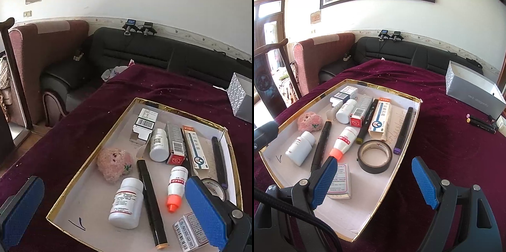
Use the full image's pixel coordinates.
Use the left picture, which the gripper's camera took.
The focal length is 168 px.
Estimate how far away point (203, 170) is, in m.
0.237
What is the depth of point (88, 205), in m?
0.194
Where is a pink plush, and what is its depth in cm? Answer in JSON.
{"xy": [113, 164], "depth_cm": 22.1}
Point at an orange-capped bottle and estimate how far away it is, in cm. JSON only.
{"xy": [176, 187], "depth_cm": 20.3}
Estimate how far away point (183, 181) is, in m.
0.208
